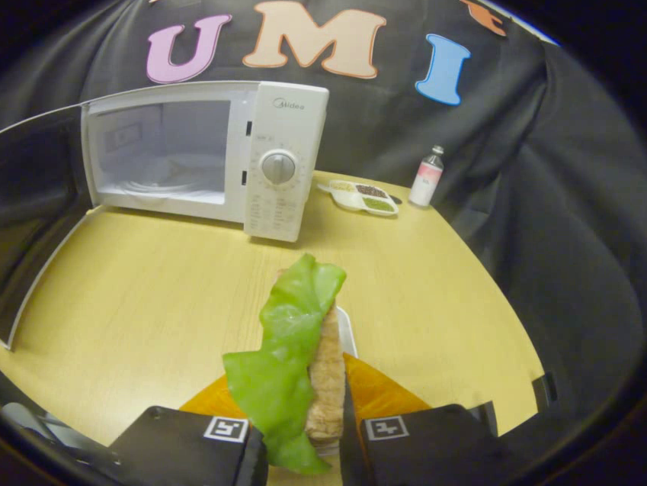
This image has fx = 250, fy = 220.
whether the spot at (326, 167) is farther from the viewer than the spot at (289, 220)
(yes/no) Yes
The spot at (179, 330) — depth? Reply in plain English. 8.3 in from the camera.
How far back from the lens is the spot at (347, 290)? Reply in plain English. The depth is 12.9 in.
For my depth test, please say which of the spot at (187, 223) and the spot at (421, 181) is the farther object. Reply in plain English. The spot at (421, 181) is the farther one.
